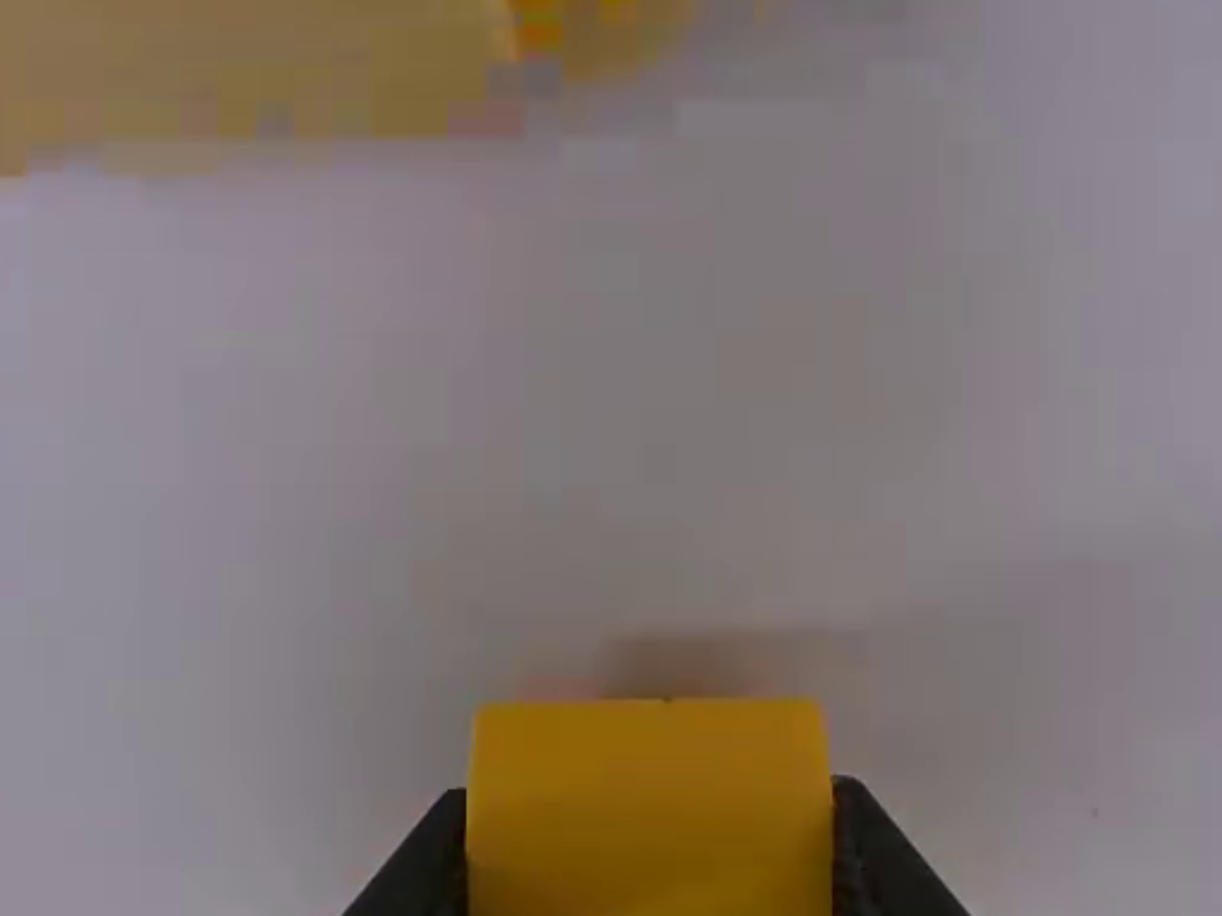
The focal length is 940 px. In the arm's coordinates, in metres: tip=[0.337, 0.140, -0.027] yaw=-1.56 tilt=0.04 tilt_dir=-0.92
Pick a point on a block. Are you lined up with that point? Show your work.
Block: at (654, 866)
Spot straight below the gripper: (648, 837)
Gap right in the picture ≈ 0.000 m
Gap up in the picture ≈ 0.010 m, after correcting for the viewing angle (in raw pixels, the point is below the landing spot)
Picture right, in the arm's axes = (cos(yaw), sin(yaw)) = (cos(-1.56), sin(-1.56)) = (0.011, -1.000)
Picture up, in the arm's axes = (-sin(yaw), cos(yaw)) = (1.000, 0.011)
Move = gap right · picture right + gap up · picture up = 0.000 · (0.011, -1.000) + 0.010 · (1.000, 0.011) = (0.010, 0.000) m
Target = tip + move = (0.337, 0.140) + (0.010, 0.000) = (0.347, 0.140) m
Distance to move = √(0.010² + 0.000²) = 0.010 m
Lined up (within 0.02 m)? 0.010 < 0.02, so yes
